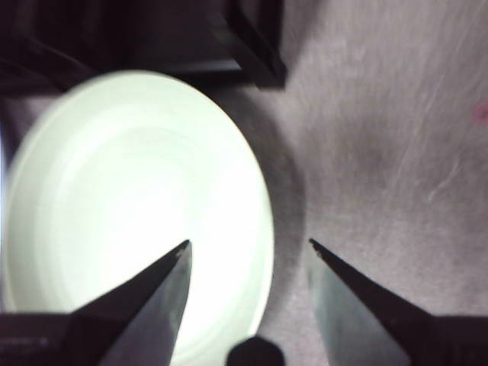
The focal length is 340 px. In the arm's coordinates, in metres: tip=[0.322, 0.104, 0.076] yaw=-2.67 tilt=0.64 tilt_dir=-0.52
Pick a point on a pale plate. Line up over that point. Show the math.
Pale plate: at (134, 168)
Where the gripper would land: (292, 244)
Gap right in the picture ≈ -0.113 m
Gap up in the picture ≈ 0.051 m
Picture right, in the arm's axes = (cos(yaw), sin(yaw)) = (cos(-2.67), sin(-2.67)) = (-0.891, -0.454)
Picture up, in the arm's axes = (-sin(yaw), cos(yaw)) = (0.454, -0.891)
Move = gap right * picture right + gap up * picture up = -0.113 * (-0.891, -0.454) + 0.051 * (0.454, -0.891) = (0.124, 0.006) m
Goal = tip + move = (0.322, 0.104) + (0.124, 0.006) = (0.446, 0.110) m
Length of the move = sqrt(0.124^2 + 0.006^2) = 0.124 m
Already lined up (within 0.02 m)? 0.124 >= 0.02, so no
